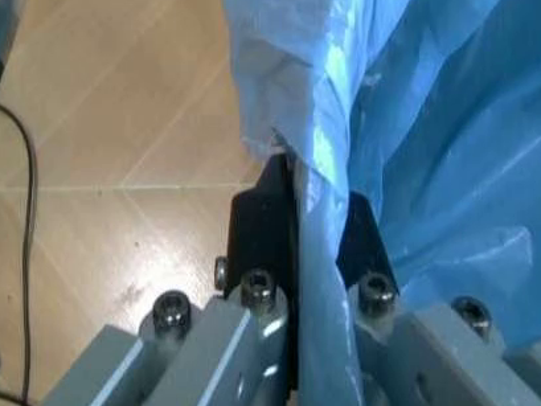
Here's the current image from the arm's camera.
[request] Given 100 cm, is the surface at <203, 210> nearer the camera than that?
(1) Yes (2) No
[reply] (1) Yes
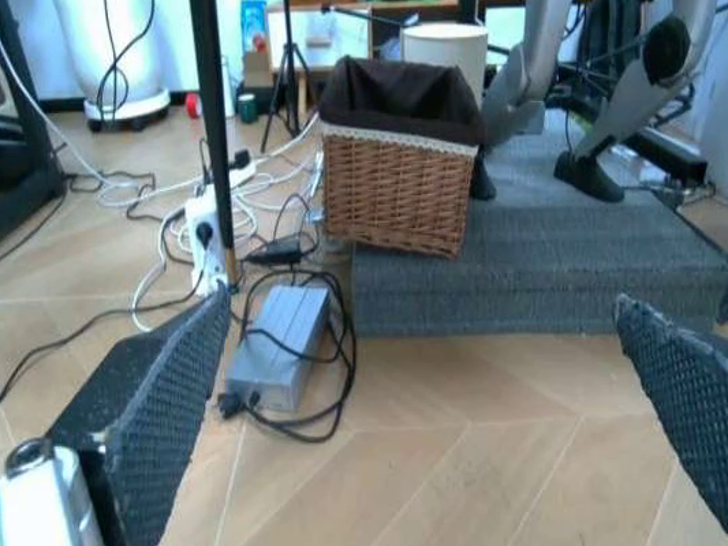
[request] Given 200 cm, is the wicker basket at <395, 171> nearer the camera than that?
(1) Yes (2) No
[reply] (1) Yes
